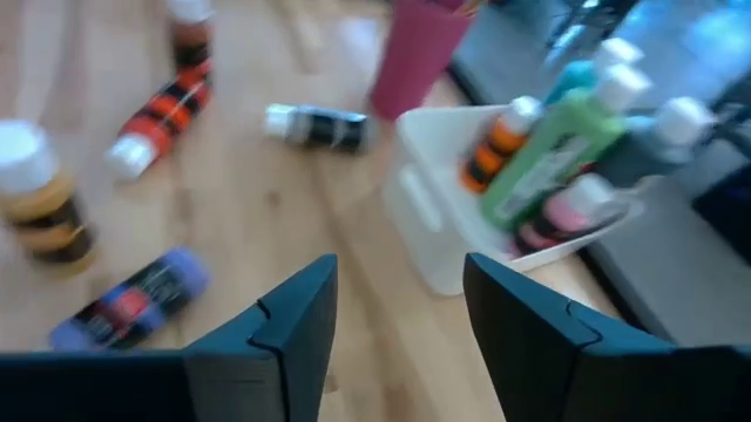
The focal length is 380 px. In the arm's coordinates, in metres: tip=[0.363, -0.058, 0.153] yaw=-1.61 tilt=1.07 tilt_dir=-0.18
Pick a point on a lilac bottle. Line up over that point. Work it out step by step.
Lilac bottle: pixel (119, 320)
Where the gripper would land: (322, 405)
Gap right in the picture ≈ -0.115 m
Gap up in the picture ≈ 0.026 m
Picture right, in the arm's axes = (cos(yaw), sin(yaw)) = (cos(-1.61), sin(-1.61)) = (-0.039, -0.999)
Picture up, in the arm's axes = (-sin(yaw), cos(yaw)) = (0.999, -0.039)
Move = gap right · picture right + gap up · picture up = -0.115 · (-0.039, -0.999) + 0.026 · (0.999, -0.039) = (0.030, 0.114) m
New position = tip + move = (0.363, -0.058) + (0.030, 0.114) = (0.393, 0.056) m
Length of the move = √(0.030² + 0.114²) = 0.118 m
Lined up before the move (within 0.02 m)? 0.118 ≥ 0.02, so no
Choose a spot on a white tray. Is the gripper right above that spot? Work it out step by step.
White tray: pixel (444, 229)
Where the gripper would land: (322, 405)
Gap right in the picture ≈ 0.066 m
Gap up in the picture ≈ 0.102 m
Picture right, in the arm's axes = (cos(yaw), sin(yaw)) = (cos(-1.61), sin(-1.61)) = (-0.039, -0.999)
Picture up, in the arm's axes = (-sin(yaw), cos(yaw)) = (0.999, -0.039)
Move = gap right · picture right + gap up · picture up = 0.066 · (-0.039, -0.999) + 0.102 · (0.999, -0.039) = (0.099, -0.070) m
New position = tip + move = (0.363, -0.058) + (0.099, -0.070) = (0.462, -0.128) m
Length of the move = √(0.099² + (-0.070)²) = 0.121 m
Lined up (within 0.02 m)? 0.121 ≥ 0.02, so no
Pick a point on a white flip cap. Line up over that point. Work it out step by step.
White flip cap: pixel (29, 165)
Where the gripper would land: (322, 405)
Gap right in the picture ≈ -0.154 m
Gap up in the picture ≈ 0.067 m
Picture right, in the arm's axes = (cos(yaw), sin(yaw)) = (cos(-1.61), sin(-1.61)) = (-0.039, -0.999)
Picture up, in the arm's axes = (-sin(yaw), cos(yaw)) = (0.999, -0.039)
Move = gap right · picture right + gap up · picture up = -0.154 · (-0.039, -0.999) + 0.067 · (0.999, -0.039) = (0.073, 0.151) m
New position = tip + move = (0.363, -0.058) + (0.073, 0.151) = (0.436, 0.093) m
Length of the move = √(0.073² + 0.151²) = 0.168 m
Lined up before the move (within 0.02 m)? 0.168 ≥ 0.02, so no
